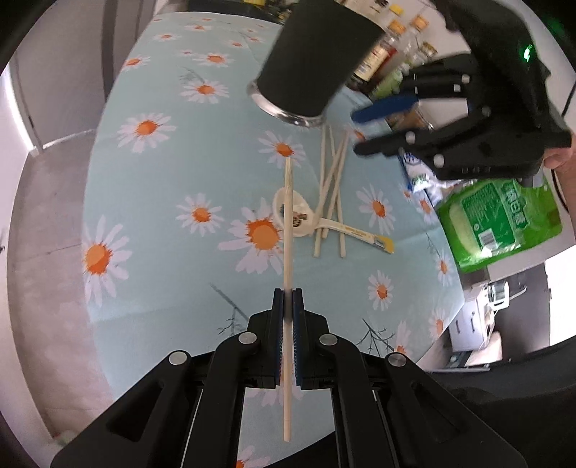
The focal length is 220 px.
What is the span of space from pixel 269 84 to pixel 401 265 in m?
0.270

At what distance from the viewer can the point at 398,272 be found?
0.234 meters

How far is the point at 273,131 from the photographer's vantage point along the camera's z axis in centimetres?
23.1

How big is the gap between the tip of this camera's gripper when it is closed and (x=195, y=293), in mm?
66

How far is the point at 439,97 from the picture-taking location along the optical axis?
120 mm

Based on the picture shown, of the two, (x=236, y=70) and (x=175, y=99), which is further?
(x=236, y=70)

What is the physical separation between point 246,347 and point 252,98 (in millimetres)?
278

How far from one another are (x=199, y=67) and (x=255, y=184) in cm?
22.6

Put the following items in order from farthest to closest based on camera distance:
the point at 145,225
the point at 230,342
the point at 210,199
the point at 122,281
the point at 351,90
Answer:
the point at 351,90, the point at 210,199, the point at 145,225, the point at 122,281, the point at 230,342

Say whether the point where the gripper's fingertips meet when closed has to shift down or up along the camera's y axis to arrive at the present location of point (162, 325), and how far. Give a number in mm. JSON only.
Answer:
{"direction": "down", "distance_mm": 22}

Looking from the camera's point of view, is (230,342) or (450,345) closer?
(230,342)

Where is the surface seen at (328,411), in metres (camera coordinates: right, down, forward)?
(0.033, 0.145, 0.146)

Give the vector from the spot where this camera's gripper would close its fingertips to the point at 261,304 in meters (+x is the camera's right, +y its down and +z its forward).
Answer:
(-0.020, 0.012, 0.029)

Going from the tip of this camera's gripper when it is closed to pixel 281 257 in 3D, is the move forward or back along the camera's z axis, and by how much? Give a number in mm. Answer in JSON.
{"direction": "forward", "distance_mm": 49}

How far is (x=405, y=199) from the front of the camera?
0.975ft

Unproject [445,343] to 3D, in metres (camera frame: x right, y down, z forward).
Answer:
(1.298, 0.861, 1.369)

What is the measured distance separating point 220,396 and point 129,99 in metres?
0.289

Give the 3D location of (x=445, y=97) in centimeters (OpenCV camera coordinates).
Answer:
(12.4, -11.4, 11.6)

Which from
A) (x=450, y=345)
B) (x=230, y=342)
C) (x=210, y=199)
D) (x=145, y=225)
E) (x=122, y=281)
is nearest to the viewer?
(x=230, y=342)

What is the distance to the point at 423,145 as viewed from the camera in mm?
115

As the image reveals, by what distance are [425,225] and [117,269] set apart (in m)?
0.380

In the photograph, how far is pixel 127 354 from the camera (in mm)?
106

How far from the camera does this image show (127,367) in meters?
0.102

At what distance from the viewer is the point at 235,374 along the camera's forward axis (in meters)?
0.060

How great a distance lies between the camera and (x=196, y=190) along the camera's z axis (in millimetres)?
169

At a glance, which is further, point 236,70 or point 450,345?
point 450,345

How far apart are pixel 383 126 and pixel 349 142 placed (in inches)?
5.93
